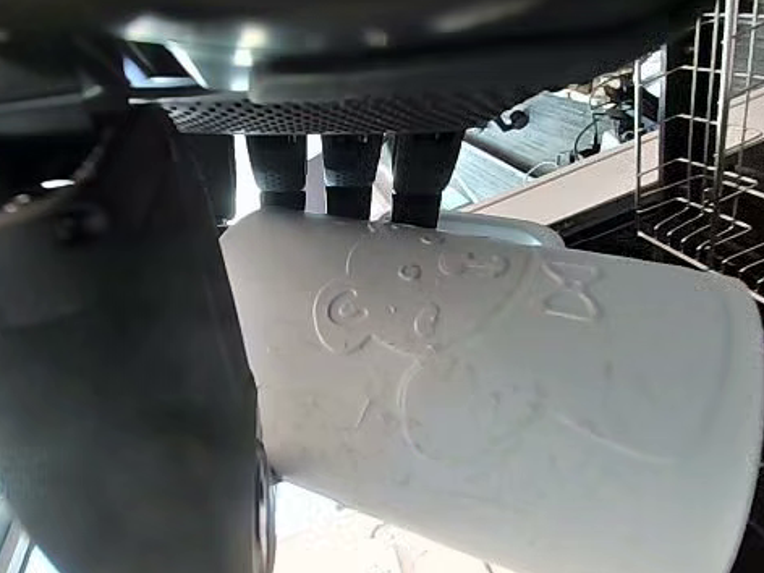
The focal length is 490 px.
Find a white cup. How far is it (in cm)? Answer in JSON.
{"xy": [515, 410], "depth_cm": 7.6}
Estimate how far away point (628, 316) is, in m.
0.077
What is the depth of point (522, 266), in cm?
8.7
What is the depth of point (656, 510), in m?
0.068
